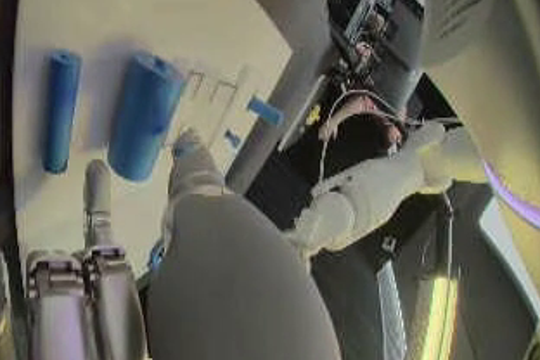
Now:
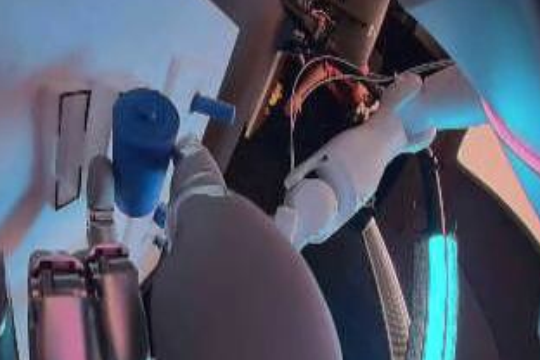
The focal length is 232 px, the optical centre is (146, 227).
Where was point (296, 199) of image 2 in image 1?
[320, 207]
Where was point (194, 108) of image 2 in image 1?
[250, 106]
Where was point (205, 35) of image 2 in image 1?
[266, 52]
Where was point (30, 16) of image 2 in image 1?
[181, 16]
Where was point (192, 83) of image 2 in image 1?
[251, 87]
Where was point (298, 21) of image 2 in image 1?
[343, 52]
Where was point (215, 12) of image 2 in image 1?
[276, 36]
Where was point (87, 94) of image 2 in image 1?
[200, 75]
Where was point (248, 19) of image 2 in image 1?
[297, 39]
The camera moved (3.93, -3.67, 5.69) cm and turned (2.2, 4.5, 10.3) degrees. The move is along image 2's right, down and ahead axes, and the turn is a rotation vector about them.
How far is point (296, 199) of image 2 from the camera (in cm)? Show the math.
Same point in image 1: (320, 207)
Lens distortion: too large to triangulate
Depth: about 33.5 cm
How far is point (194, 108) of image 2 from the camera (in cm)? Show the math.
Same point in image 1: (250, 106)
Lens distortion: too large to triangulate
Depth: about 22.7 cm
